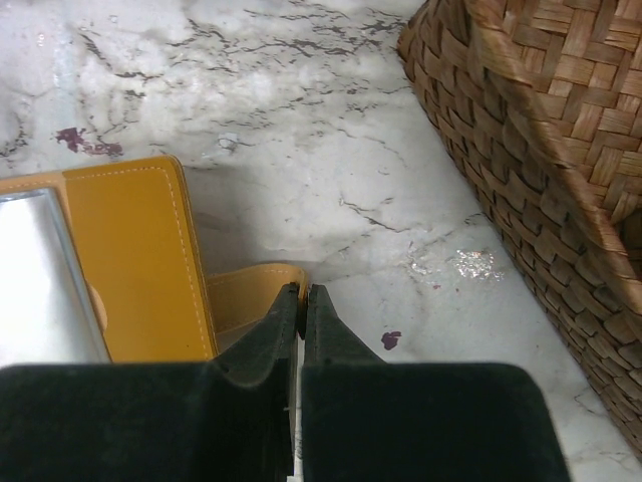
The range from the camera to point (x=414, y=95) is 144 mm.
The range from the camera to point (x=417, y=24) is 115 mm.
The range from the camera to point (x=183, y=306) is 138 mm.
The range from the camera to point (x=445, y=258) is 160 mm.
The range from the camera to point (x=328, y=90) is 144 mm.
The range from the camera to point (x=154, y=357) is 145 mm.
